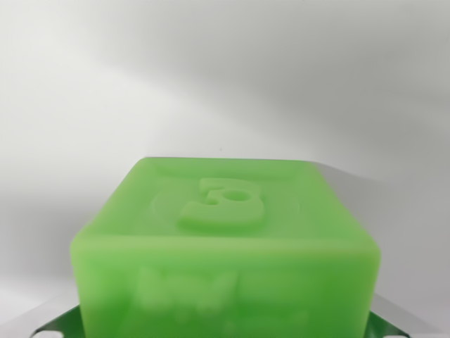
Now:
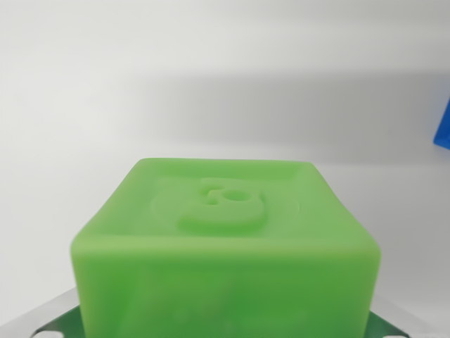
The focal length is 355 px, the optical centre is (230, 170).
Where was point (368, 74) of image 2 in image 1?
out of view
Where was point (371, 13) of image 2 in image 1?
out of view
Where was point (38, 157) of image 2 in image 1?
out of view
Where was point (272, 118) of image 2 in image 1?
out of view
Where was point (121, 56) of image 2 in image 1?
out of view
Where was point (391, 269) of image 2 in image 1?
out of view
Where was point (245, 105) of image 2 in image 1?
out of view
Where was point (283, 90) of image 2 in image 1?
out of view
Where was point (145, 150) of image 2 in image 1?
out of view
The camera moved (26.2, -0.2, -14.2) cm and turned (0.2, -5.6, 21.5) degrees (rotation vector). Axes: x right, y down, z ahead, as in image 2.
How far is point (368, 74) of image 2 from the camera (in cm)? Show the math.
Same point in image 1: out of view, so can't triangulate
Estimated depth ≈ 23.7 cm
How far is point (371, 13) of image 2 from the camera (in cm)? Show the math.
Same point in image 1: out of view, so can't triangulate
Estimated depth ≈ 22.6 cm
